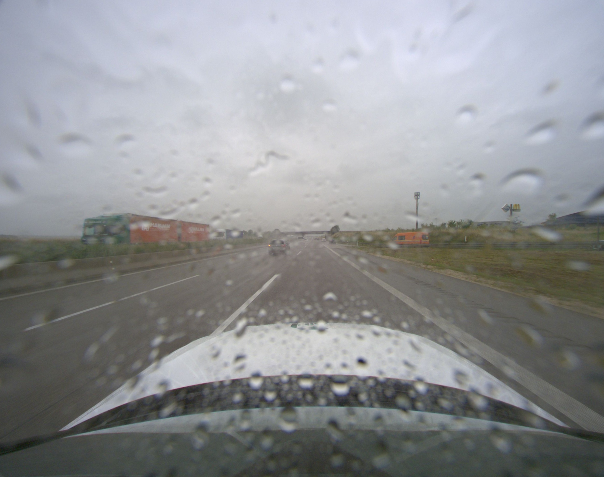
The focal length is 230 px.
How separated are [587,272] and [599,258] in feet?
23.8

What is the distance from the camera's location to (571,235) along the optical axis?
123ft

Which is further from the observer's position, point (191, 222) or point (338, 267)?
point (191, 222)

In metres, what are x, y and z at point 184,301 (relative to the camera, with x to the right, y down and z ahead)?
(-3.04, 1.60, 5.66)

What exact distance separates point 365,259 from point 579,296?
10.4 m

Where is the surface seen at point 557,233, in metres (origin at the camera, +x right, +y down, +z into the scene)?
(45.51, -0.64, 40.93)

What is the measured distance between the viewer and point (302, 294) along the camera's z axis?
6.20 m

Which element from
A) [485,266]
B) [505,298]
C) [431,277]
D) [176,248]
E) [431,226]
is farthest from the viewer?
[431,226]

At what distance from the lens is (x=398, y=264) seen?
12.4 meters

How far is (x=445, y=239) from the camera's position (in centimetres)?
3926

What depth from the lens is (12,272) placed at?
7.55 metres

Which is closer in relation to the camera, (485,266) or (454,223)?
(485,266)

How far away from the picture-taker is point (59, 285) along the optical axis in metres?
8.68

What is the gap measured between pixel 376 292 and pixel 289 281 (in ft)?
10.0

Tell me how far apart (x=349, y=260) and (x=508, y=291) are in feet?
31.5

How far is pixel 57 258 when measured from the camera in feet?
30.6

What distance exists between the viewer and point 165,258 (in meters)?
15.2

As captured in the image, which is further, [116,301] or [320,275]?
[320,275]

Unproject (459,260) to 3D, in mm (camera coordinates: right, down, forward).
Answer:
(10039, 1499, 14812)

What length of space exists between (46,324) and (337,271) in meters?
8.84

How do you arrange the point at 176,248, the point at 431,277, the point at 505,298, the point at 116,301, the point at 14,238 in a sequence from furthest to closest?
the point at 14,238
the point at 176,248
the point at 431,277
the point at 116,301
the point at 505,298

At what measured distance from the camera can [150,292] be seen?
6873 millimetres

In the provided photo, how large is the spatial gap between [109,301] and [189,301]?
2057mm
